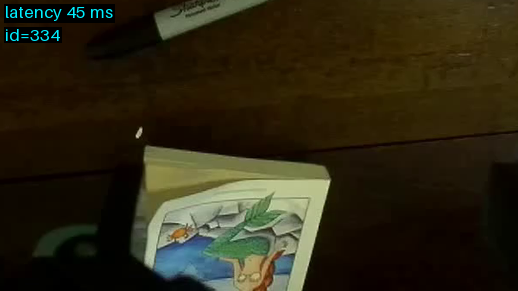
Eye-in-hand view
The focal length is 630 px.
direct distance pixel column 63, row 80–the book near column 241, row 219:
16.6 cm
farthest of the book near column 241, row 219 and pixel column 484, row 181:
pixel column 484, row 181
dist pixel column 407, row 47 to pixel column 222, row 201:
18.0 cm
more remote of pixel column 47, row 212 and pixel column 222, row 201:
pixel column 47, row 212
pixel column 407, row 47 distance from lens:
47.2 cm
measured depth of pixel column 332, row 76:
47.6 cm
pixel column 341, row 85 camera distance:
48.0 cm
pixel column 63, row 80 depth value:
45.6 cm
